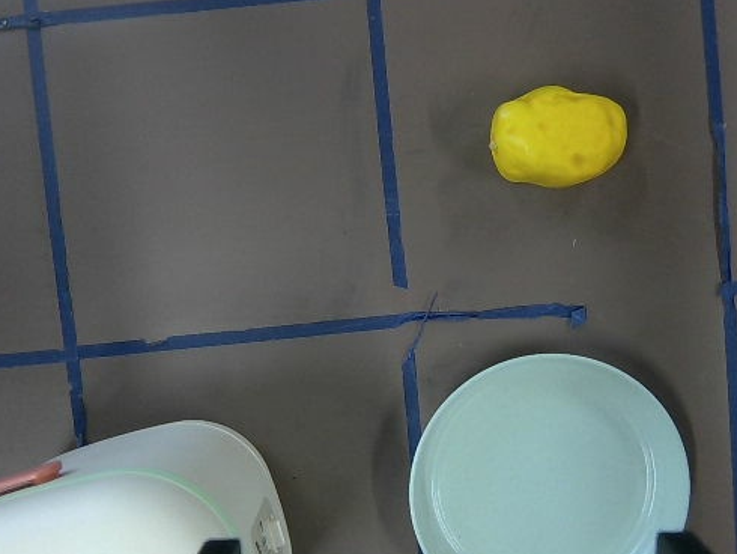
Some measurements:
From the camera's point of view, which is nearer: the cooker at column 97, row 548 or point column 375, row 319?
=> the cooker at column 97, row 548
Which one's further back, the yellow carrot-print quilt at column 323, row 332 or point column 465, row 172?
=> yellow carrot-print quilt not found
